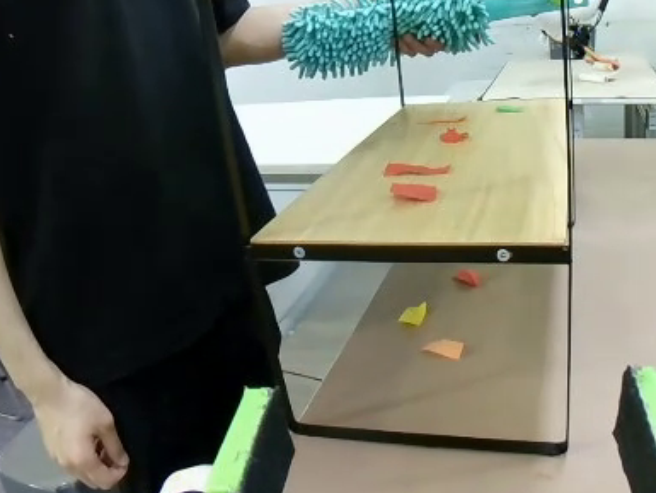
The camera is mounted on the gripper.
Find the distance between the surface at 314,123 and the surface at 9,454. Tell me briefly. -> About 106.1 centimetres.
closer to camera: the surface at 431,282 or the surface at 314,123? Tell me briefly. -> The surface at 431,282, it seems.
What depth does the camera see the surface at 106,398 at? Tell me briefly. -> Depth: 58.9 centimetres.
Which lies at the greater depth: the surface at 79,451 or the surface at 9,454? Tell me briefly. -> The more distant is the surface at 9,454.
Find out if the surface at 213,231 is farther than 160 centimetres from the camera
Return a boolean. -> False
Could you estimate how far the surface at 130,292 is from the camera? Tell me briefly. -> That's 56.4 centimetres.
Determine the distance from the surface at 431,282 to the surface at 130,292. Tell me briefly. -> About 31.1 centimetres.
